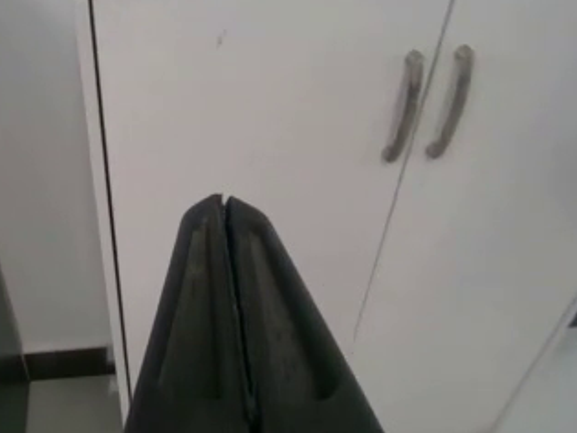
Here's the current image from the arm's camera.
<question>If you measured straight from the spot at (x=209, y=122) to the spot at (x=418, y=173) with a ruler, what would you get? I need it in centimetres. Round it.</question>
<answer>Approx. 22 centimetres</answer>
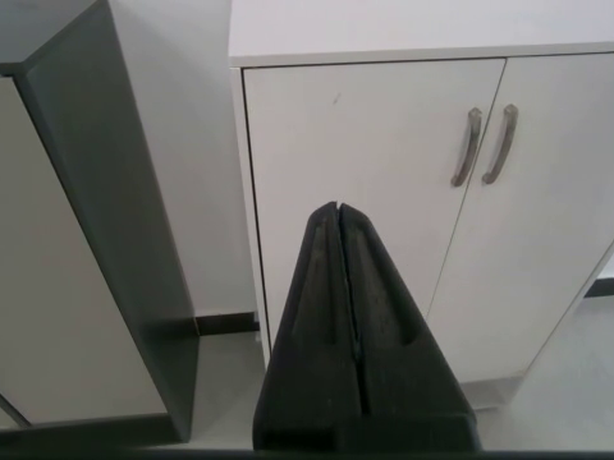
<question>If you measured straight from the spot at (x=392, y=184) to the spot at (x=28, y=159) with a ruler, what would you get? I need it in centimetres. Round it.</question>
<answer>Approx. 42 centimetres</answer>
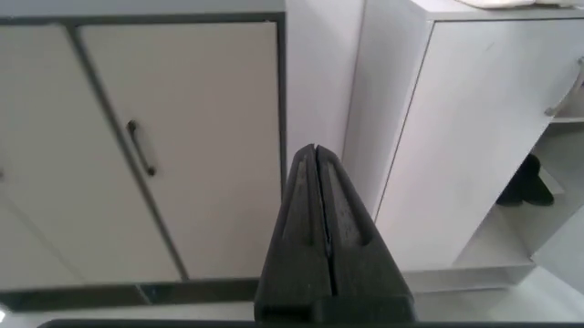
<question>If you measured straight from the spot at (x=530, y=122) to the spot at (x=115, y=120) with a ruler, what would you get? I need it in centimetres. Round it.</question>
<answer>Approx. 73 centimetres</answer>
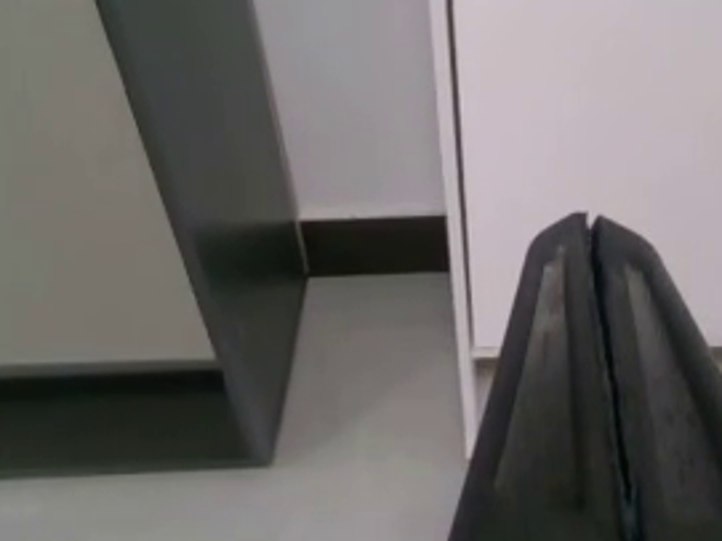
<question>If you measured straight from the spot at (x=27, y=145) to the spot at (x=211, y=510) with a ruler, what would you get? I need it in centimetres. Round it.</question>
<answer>Approx. 37 centimetres</answer>
